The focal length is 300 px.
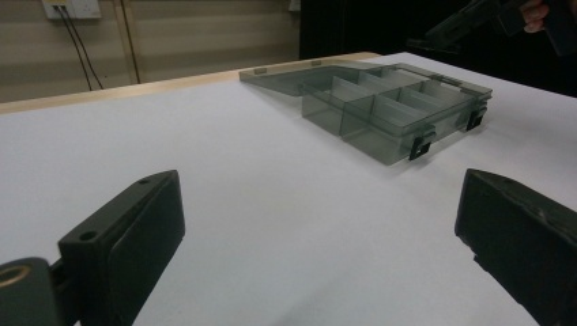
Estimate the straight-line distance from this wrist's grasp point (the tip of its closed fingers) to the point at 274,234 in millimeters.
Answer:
93

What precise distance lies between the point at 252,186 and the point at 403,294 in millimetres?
129

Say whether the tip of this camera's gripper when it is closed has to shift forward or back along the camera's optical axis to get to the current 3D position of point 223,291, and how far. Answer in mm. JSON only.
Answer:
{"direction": "forward", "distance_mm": 46}

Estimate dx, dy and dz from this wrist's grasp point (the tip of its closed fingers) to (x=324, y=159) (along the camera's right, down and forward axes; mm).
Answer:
(24, -11, 161)

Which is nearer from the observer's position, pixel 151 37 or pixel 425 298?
pixel 425 298

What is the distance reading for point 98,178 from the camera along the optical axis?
0.230 metres

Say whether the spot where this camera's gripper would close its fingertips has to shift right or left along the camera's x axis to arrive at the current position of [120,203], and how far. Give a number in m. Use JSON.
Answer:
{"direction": "left", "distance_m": 0.052}

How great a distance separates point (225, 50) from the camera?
160.8 cm

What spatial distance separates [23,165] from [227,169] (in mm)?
162

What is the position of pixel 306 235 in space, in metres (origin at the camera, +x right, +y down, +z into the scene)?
(0.012, 0.048, 0.197)

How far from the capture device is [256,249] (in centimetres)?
18.4

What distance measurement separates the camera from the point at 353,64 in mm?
541

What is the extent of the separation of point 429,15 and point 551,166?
954 millimetres

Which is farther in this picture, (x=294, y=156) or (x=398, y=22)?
(x=398, y=22)

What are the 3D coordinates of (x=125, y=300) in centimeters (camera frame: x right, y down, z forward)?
(-3.7, 3.1, 6.7)

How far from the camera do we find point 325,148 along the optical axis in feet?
0.957

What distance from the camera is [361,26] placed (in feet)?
4.254

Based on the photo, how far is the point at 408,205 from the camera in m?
0.229

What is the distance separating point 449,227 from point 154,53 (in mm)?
1493

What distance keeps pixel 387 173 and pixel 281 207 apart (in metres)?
0.107

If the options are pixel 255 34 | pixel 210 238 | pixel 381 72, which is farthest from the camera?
pixel 255 34

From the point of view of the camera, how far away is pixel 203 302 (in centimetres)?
15.3

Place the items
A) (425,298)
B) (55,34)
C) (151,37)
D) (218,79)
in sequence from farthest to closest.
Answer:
(151,37) > (55,34) > (218,79) > (425,298)

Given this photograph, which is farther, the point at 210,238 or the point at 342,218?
the point at 342,218

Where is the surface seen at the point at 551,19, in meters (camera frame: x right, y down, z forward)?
(0.282, -0.154, 0.315)

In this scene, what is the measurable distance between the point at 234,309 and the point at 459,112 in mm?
289

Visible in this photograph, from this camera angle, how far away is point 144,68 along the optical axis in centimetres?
137.9
